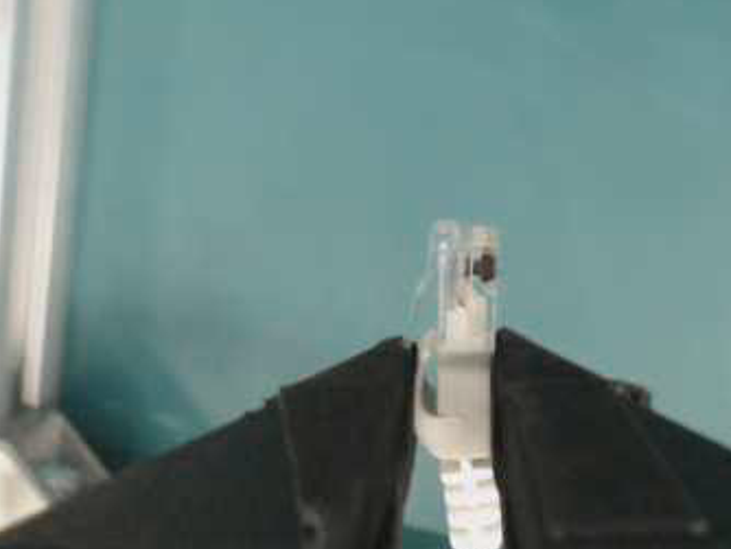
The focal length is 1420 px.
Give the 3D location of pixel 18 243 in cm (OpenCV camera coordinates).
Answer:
(-5.6, -0.5, 23.7)

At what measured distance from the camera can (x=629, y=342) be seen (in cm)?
23.1

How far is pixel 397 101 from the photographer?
0.771 ft

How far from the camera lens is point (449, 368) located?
0.156m

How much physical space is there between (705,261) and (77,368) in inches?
4.49

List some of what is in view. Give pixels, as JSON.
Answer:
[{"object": "white cable", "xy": [460, 353]}]

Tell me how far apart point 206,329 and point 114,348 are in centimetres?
1.8

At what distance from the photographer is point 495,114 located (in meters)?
0.230

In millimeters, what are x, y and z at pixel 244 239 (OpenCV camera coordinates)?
(-21, -6, 247)

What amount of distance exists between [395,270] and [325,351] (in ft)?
0.064

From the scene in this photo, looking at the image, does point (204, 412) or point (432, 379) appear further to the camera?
point (204, 412)

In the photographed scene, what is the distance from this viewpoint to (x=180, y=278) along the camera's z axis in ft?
0.828

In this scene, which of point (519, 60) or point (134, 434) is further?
point (134, 434)

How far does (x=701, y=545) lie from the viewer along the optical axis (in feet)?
0.285

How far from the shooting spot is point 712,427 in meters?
0.230

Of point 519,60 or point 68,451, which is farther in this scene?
point 68,451

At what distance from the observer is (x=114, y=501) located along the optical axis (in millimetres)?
95

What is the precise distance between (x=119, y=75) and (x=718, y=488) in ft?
0.567
